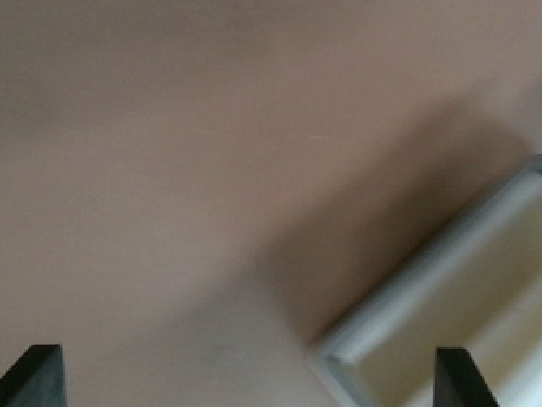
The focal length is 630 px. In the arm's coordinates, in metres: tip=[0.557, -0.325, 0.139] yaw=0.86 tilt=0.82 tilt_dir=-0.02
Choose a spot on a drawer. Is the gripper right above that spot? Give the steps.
Drawer: pixel (528, 284)
Spot straight below the gripper: (61, 111)
Gap right in the image ≈ 0.325 m
Gap up in the image ≈ -0.293 m
Image right, in the arm's axes = (cos(yaw), sin(yaw)) = (cos(0.86), sin(0.86)) = (0.652, 0.758)
Image up, in the arm's axes = (-sin(yaw), cos(yaw)) = (-0.758, 0.652)
Move = gap right × image right + gap up × image up = 0.325 × (0.652, 0.758) + (-0.293) × (-0.758, 0.652) = (0.434, 0.055) m
New position = tip + move = (0.557, -0.325) + (0.434, 0.055) = (0.991, -0.270) m
Distance to move = √(0.434² + 0.055²) = 0.437 m
Lined up (within 0.02 m)? 0.437 ≥ 0.02, so no
